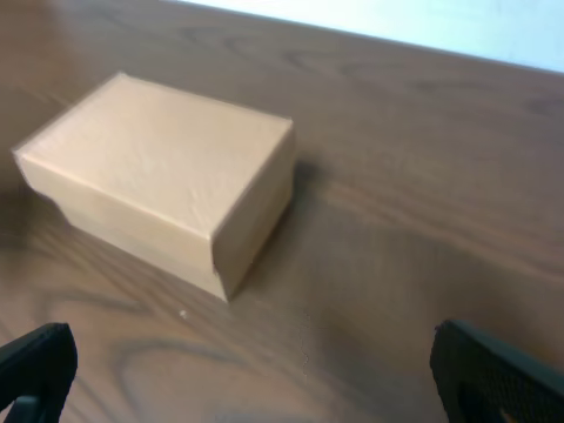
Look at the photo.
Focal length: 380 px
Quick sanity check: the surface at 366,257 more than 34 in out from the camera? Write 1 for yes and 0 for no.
0
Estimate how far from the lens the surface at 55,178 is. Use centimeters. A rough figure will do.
Roughly 29 cm.
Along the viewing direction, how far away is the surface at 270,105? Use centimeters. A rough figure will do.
I'd estimate 50 cm.
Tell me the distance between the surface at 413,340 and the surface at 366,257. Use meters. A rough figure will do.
I'd say 0.08 m.
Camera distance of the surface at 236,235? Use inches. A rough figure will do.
11 in from the camera.
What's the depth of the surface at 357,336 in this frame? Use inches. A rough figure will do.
I'd estimate 12 in.
